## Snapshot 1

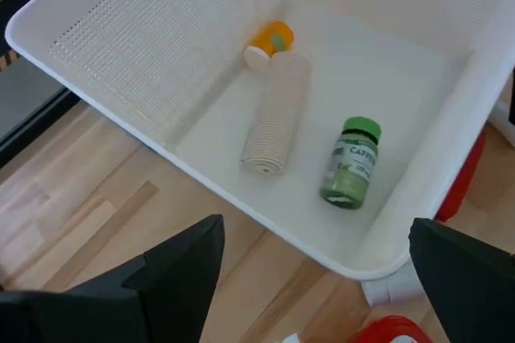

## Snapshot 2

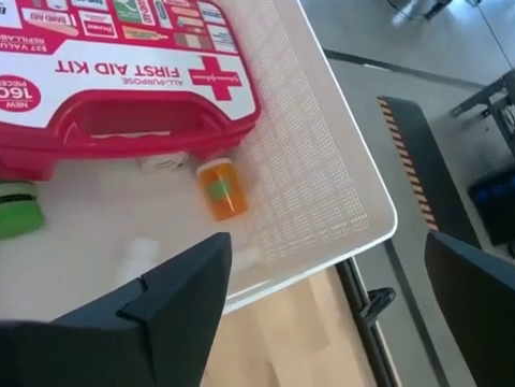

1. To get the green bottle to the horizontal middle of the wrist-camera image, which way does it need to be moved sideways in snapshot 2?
Right
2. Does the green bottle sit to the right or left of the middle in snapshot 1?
Right
